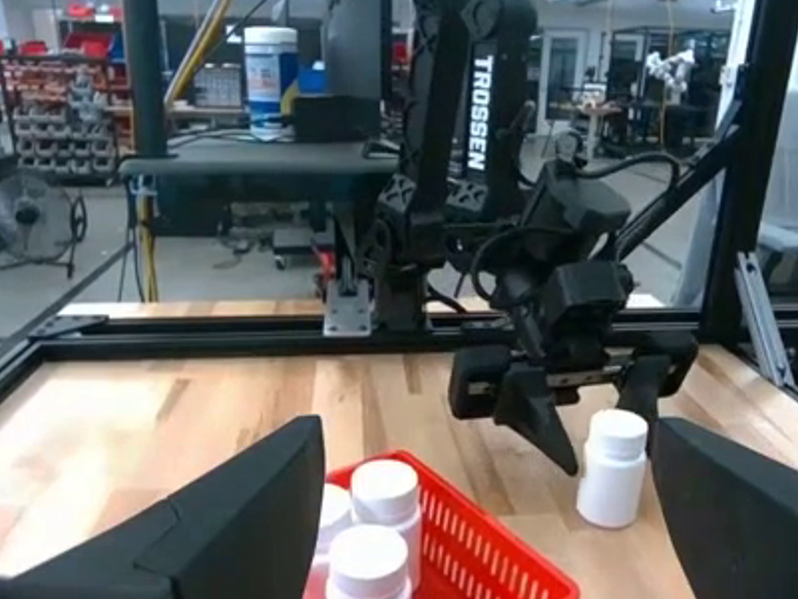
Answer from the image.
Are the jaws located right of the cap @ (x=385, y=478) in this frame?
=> Yes.
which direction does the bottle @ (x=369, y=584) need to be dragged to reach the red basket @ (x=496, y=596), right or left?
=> Right.
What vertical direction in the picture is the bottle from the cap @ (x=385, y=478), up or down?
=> Down.
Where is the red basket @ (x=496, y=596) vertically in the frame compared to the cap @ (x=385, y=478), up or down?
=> Down.
